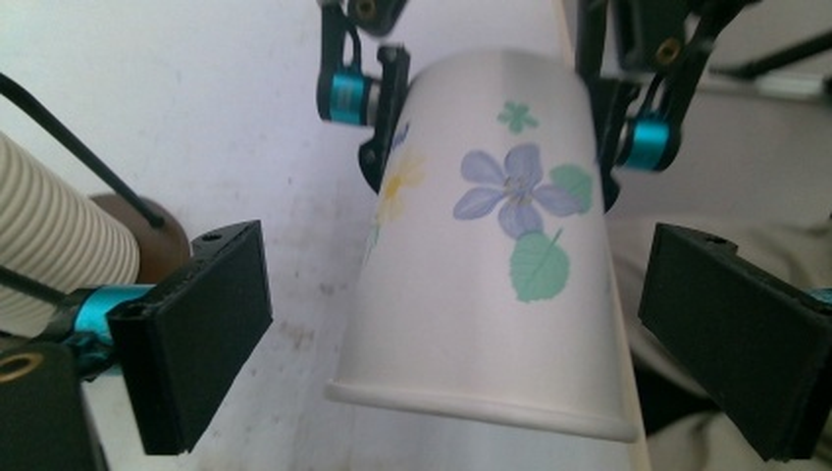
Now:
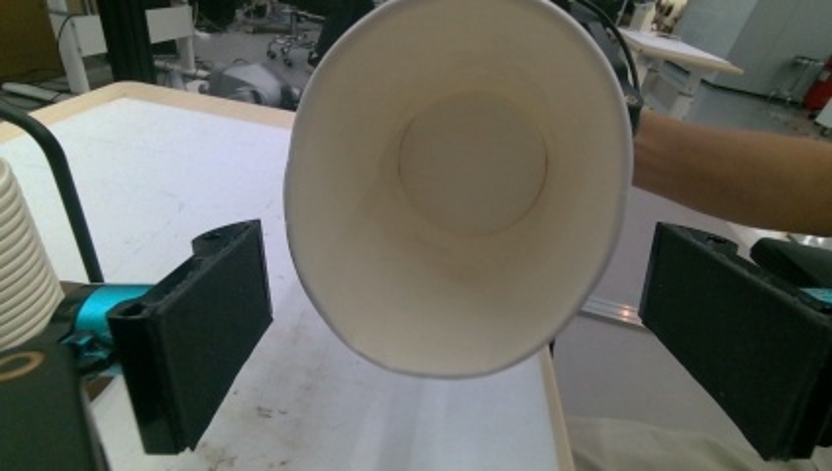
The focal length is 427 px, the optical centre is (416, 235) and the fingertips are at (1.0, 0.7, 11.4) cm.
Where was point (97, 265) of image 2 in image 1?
[111, 173]
